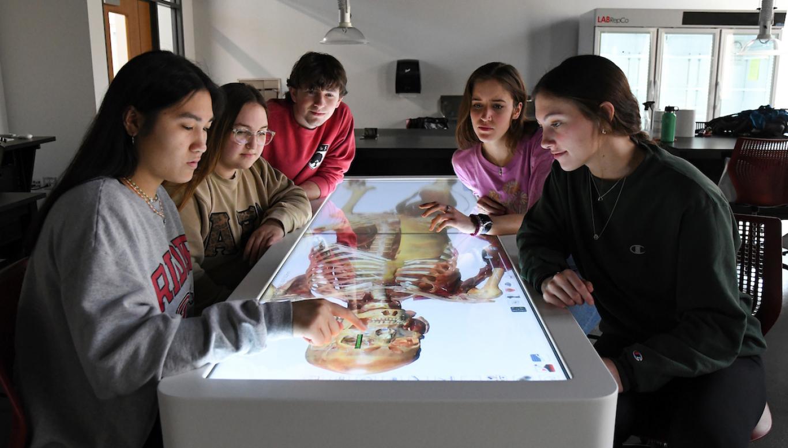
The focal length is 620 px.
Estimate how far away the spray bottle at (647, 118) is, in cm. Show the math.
Opposite edges: (649, 100), (646, 132)
Actual span ≈ 22.1 cm
Apparent span = √((649 - 646)² + (132 - 100)²) = 32 px
Distance from the camera = focal length × actual span / apparent span = 620 × 22.1 / 32 = 428.2 cm
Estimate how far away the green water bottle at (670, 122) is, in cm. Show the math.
Opposite edges: (670, 105), (666, 143)
Actual span ≈ 24.9 cm
Apparent span = √((670 - 666)² + (143 - 105)²) = 38 px
Distance from the camera = focal length × actual span / apparent span = 620 × 24.9 / 38 = 406.3 cm
